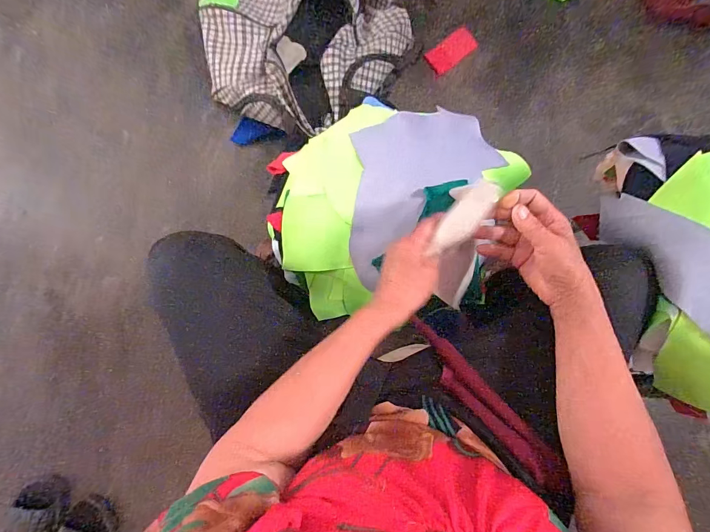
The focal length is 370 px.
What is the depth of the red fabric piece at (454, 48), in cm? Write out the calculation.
Edge pixels: (430, 67), (472, 34)
Actual size ~ 13.5 cm
Apparent size = sqrt((472 - 430)**2 + (67 - 34)**2) = 53 px
Depth = focal length * actual size / apparent size = 370 * 13.5 / 53 = 94.2 cm
